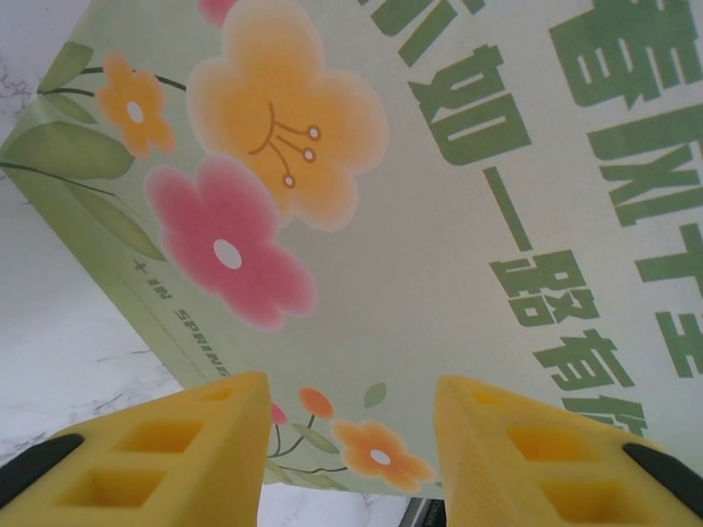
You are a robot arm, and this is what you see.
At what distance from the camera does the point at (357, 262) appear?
roughly 11.7 centimetres
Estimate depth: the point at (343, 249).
roughly 11.7 centimetres
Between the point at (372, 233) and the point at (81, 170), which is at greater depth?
the point at (81, 170)
